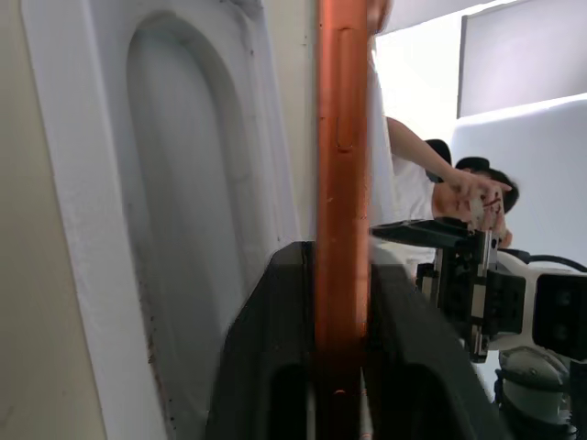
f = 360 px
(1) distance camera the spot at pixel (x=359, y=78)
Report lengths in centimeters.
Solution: 6.4 cm.
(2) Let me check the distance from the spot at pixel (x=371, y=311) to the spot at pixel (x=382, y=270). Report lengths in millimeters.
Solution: 10 mm.
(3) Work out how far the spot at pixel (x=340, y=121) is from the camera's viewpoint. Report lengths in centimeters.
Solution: 6.3 cm.
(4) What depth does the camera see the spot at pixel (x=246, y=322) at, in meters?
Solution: 0.065 m.
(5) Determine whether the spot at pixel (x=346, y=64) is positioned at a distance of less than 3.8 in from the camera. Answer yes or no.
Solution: Yes.
